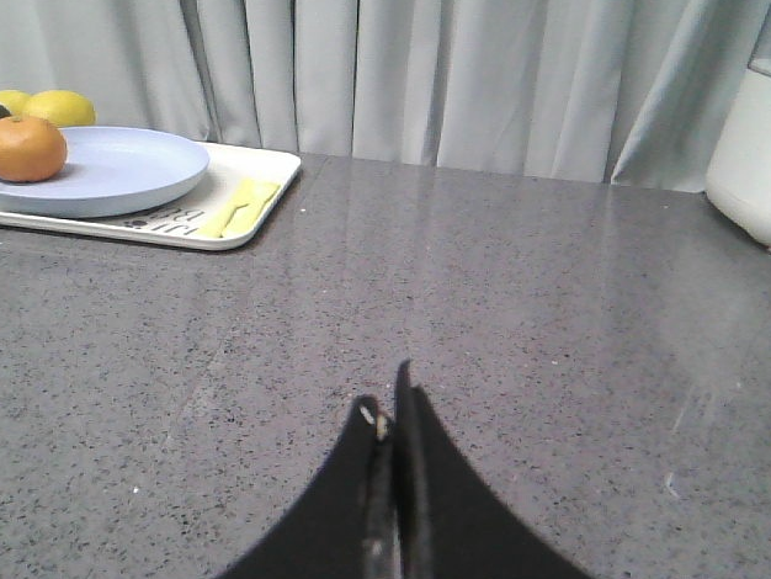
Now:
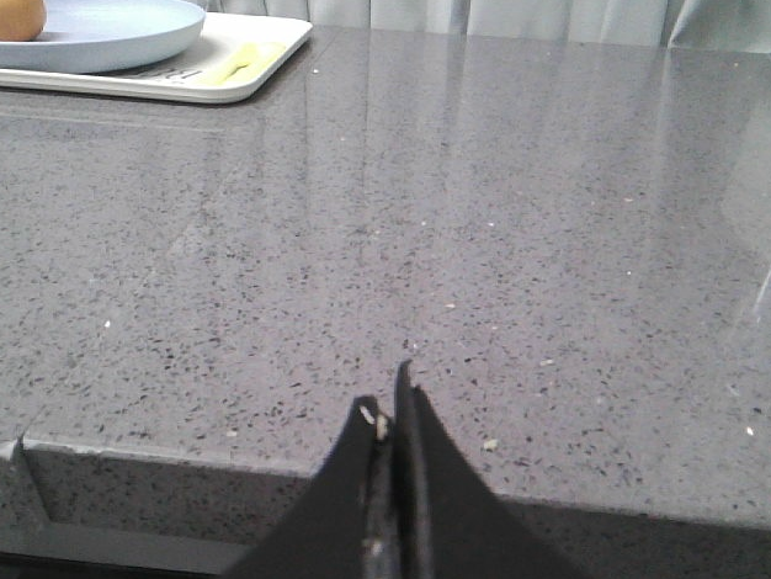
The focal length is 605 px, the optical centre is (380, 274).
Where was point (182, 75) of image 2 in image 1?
[188, 217]
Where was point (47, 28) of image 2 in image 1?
[67, 162]
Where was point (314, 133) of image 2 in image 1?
[301, 284]
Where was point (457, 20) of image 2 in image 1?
[428, 151]
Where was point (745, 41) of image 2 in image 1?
[678, 179]
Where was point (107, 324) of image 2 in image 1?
[135, 490]
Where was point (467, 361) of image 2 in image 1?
hidden
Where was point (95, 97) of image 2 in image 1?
[112, 241]
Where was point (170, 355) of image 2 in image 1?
[185, 521]
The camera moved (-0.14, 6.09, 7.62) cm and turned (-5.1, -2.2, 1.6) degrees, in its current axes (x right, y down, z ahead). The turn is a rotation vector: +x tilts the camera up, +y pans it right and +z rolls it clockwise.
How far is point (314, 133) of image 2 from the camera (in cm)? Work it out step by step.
Match in image 1: (301, 284)
Lens distortion: small
With the camera's turn undone = (301, 284) rotated by (5.1, 2.2, -1.6) degrees = (324, 232)
Disparity in y = 232 − 133 = 99 px
Pixels from centre = 232 − 274 = -42 px
Depth = (focal length × move down − pixels from centre × move ahead) / disparity = (605 × 6.09 − (-42) × 7.62) / 99 = (3684.45 − (-320.04)) / 99 = 4004.49 / 99 = 40.4 cm
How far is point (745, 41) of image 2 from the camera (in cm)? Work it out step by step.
Match in image 1: (678, 179)
Lens distortion: small
With the camera's turn undone = (678, 179) rotated by (5.1, 2.2, -1.6) degrees = (710, 111)
Disparity in y = 111 − 41 = 70 px
Pixels from centre = 111 − 274 = -163 px
Depth = (focal length × move down − pixels from centre × move ahead) / disparity = (605 × 6.09 − (-163) × 7.62) / 70 = (3684.45 − (-1242.06)) / 70 = 4926.51 / 70 = 70.4 cm
